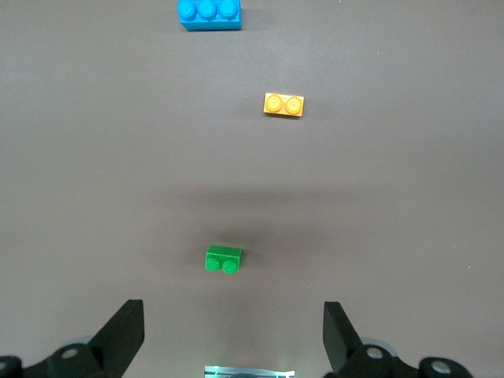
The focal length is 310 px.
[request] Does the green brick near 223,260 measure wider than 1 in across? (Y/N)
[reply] Y.
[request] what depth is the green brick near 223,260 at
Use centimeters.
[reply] 56 cm.
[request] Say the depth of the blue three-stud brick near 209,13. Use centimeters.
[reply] 46 cm.
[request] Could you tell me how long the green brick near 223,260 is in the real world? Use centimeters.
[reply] 7 cm.
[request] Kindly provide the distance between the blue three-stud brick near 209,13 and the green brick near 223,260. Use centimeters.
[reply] 41 cm.
